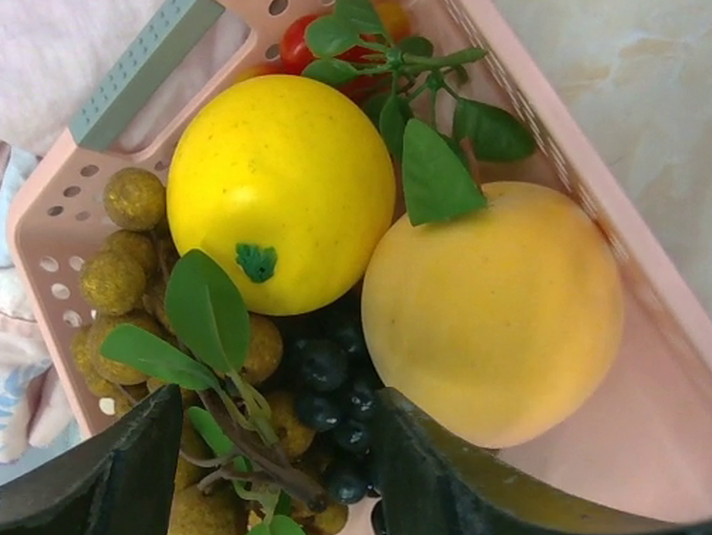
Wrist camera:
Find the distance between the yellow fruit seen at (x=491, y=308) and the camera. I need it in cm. Depth: 14.4 cm.
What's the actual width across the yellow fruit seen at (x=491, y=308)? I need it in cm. roughly 7.3 cm
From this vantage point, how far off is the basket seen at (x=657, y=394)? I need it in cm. The depth is 19.0 cm.
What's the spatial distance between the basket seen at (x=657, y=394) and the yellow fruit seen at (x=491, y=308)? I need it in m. It comes to 0.094 m.
